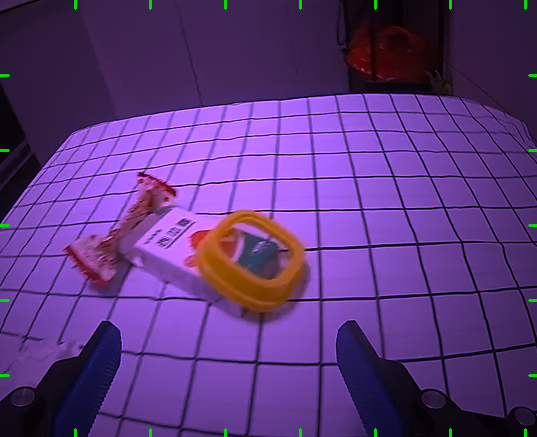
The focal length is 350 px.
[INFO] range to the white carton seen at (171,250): 0.24 meters.
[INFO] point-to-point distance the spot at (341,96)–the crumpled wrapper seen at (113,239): 0.36 meters.
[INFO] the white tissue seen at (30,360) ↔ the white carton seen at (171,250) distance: 0.15 meters.
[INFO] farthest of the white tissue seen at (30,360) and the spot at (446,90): The spot at (446,90).
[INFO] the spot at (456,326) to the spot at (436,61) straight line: 0.76 meters.
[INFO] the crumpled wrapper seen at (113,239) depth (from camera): 0.25 meters.
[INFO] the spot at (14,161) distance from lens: 0.70 meters.
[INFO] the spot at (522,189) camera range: 0.29 meters.
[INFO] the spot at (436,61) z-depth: 0.73 meters.
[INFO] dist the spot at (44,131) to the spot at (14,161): 0.16 meters.
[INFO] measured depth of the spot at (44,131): 0.82 meters.
